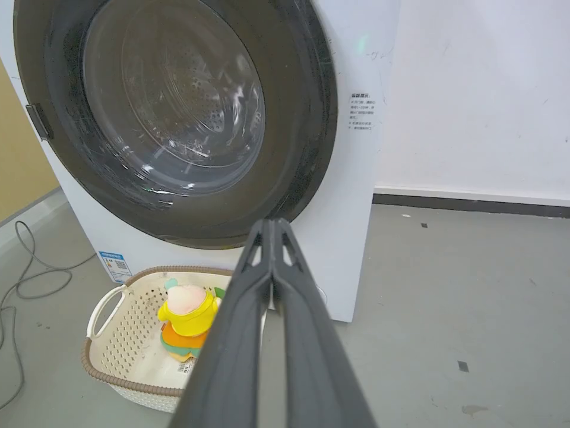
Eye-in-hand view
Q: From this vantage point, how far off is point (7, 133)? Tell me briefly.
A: The distance from the camera to point (7, 133) is 91.2 cm.
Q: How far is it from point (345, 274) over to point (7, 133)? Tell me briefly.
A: From point (345, 274) to point (7, 133) it is 119.2 cm.
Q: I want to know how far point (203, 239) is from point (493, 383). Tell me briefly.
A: The actual distance between point (203, 239) and point (493, 383) is close to 60.5 cm.
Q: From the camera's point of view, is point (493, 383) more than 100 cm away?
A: no
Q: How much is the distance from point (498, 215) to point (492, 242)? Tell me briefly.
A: distance from point (498, 215) to point (492, 242) is roughly 15.9 cm
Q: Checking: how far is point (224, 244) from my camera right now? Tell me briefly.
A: Looking through the camera, point (224, 244) is about 52.2 cm away.
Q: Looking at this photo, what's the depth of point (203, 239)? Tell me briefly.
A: The distance from the camera to point (203, 239) is 52.7 cm.
